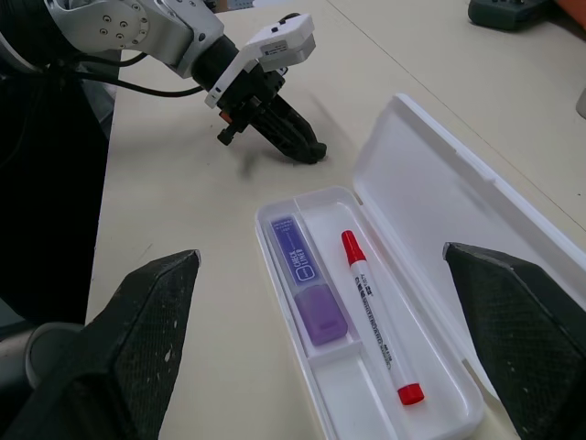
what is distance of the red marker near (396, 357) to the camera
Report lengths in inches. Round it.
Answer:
9
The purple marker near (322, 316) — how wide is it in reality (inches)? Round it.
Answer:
1
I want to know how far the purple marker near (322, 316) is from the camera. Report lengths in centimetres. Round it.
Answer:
24
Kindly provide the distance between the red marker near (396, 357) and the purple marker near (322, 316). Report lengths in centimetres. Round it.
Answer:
5
